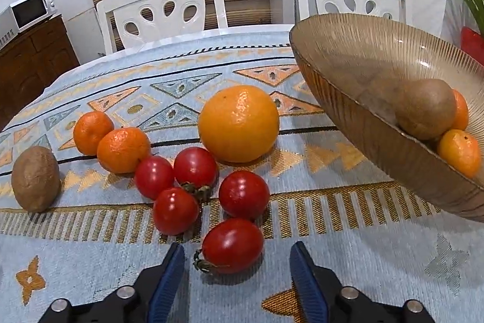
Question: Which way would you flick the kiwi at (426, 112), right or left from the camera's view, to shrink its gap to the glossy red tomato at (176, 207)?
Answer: left

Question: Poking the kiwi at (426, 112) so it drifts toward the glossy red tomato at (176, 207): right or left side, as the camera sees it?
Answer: right

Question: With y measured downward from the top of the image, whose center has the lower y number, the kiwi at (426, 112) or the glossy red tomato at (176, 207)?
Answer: the kiwi

